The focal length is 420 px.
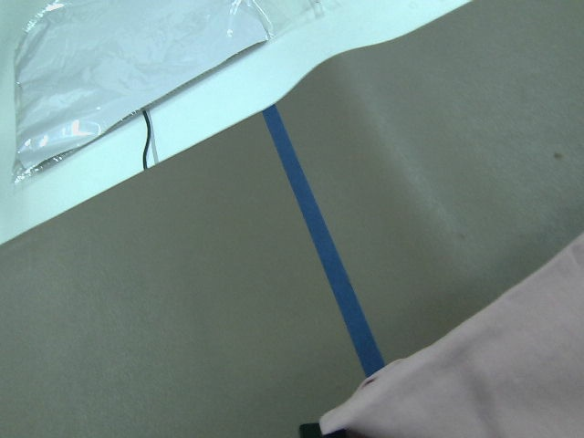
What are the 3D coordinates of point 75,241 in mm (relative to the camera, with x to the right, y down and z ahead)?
(-147, 13, 288)

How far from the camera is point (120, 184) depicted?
0.970 ft

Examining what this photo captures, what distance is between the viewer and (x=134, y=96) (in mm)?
497

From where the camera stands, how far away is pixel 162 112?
1.558 ft

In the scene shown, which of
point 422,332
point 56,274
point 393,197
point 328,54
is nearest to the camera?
point 422,332

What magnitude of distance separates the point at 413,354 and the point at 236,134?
174 millimetres

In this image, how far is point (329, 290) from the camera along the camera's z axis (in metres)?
0.21

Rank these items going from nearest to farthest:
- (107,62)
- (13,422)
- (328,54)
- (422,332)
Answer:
(422,332) → (13,422) → (328,54) → (107,62)

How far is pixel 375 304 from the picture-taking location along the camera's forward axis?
0.20m

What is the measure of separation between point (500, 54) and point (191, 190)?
0.20m

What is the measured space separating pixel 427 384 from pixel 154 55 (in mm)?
487

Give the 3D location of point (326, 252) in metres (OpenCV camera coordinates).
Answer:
(0.018, 0.016, 0.223)

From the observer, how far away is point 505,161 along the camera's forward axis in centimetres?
21.2

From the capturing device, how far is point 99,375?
238 mm

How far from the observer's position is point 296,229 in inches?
9.24

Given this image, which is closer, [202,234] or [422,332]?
[422,332]

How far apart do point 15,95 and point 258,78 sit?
37.3 cm

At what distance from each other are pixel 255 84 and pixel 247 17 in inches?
4.05

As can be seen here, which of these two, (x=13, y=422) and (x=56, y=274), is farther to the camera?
(x=56, y=274)

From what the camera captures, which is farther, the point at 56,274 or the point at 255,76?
the point at 255,76

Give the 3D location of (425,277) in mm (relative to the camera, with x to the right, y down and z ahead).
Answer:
(63, 27, 200)

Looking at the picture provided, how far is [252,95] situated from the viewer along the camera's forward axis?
0.44 meters
